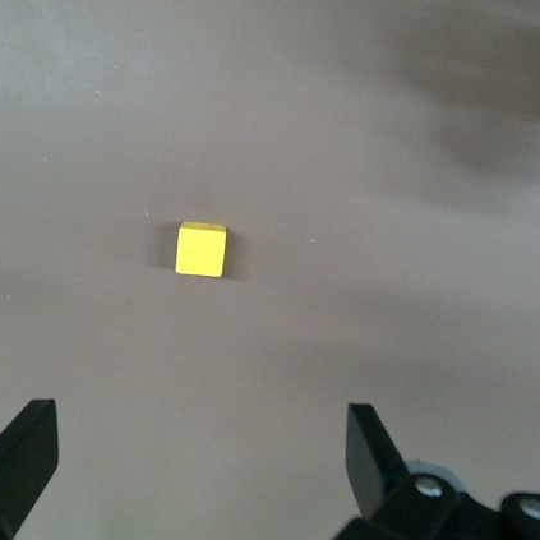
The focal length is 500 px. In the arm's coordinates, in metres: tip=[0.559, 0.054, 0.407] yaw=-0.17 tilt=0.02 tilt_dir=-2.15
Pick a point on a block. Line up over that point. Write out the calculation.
Block: pixel (199, 248)
Going straight down, the gripper lands at: (229, 238)
Error right in the image ≈ -0.031 m
Error up in the image ≈ -0.002 m
Image right, in the arm's axes = (cos(yaw), sin(yaw)) = (cos(-0.17), sin(-0.17)) = (0.986, -0.169)
Image up, in the arm's axes = (-sin(yaw), cos(yaw)) = (0.169, 0.986)
Move = error right × image right + error up × image up = -0.031 × (0.986, -0.169) + (-0.002) × (0.169, 0.986) = (-0.031, 0.003) m
Goal = tip + move = (0.559, 0.054) + (-0.031, 0.003) = (0.528, 0.057) m
Distance to move = √((-0.031)² + 0.003²) = 0.031 m
Lined up already (within 0.02 m)? 0.031 ≥ 0.02, so no
